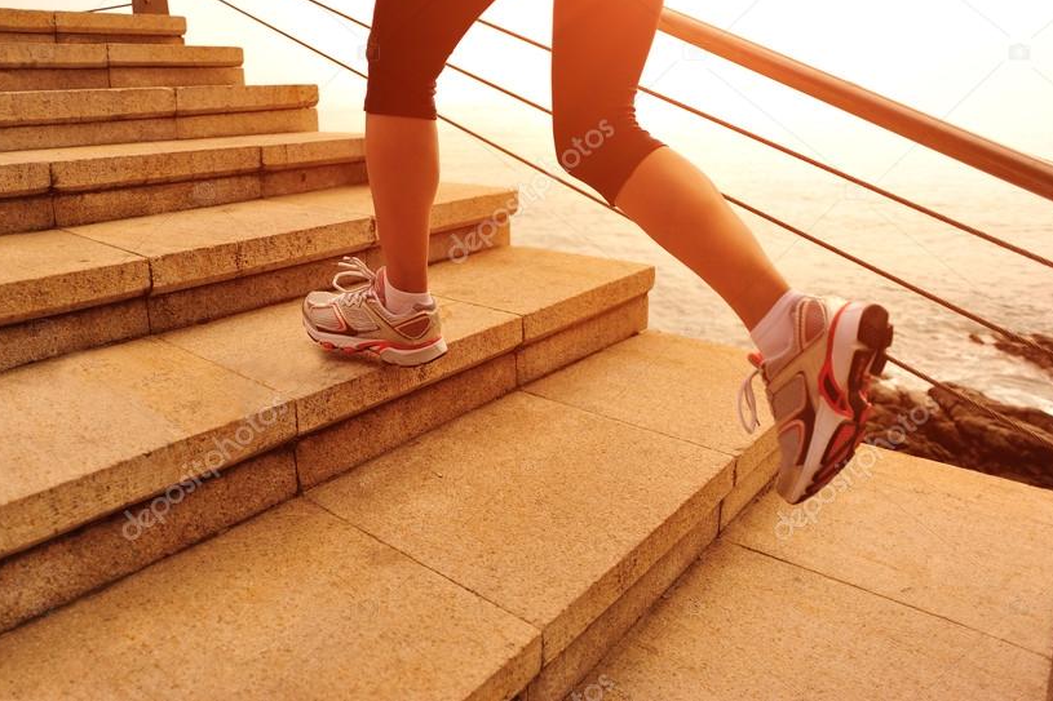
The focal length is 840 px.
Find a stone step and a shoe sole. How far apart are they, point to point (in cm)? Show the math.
Stone step: at (424, 553), depth ≈ 121.2 cm
Shoe sole: at (848, 385), depth ≈ 102.3 cm
Difference in the image plane ≈ 58.8 cm
Depth difference = 121.2 - 102.3 = 18.9 cm
Straight-line distance = √(difference in the image plane² + depth difference²) = √(58.8² + 18.9²) = 61.8 cm
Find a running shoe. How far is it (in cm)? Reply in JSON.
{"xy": [819, 389], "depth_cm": 103.3}
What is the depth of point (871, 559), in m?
1.413
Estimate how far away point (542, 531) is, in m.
1.260
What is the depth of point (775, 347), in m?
1.051
